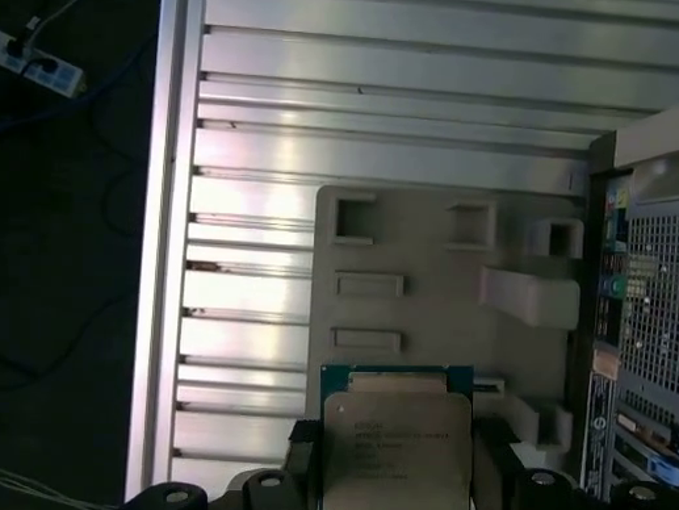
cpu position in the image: 395,446
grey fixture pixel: 432,275
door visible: NO
